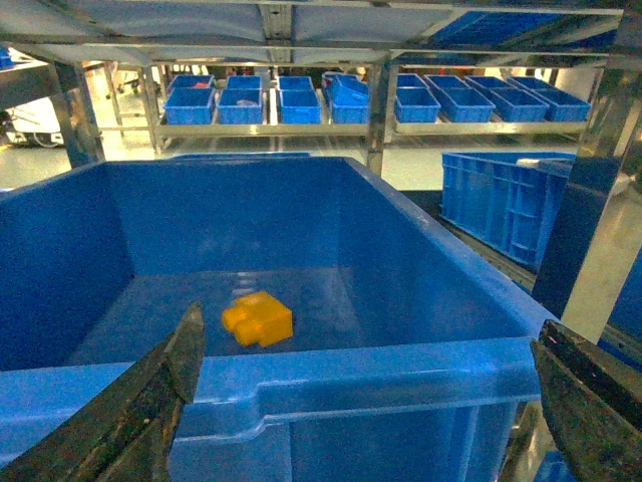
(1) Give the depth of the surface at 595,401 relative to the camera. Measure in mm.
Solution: 79 mm
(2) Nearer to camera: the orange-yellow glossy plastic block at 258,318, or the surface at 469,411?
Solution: the surface at 469,411
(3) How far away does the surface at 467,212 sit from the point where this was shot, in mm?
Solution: 876 mm
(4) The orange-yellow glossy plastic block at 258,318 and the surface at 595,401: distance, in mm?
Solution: 365 mm
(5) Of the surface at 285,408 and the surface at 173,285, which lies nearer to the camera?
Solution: the surface at 285,408
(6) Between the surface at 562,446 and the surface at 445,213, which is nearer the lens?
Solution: the surface at 562,446
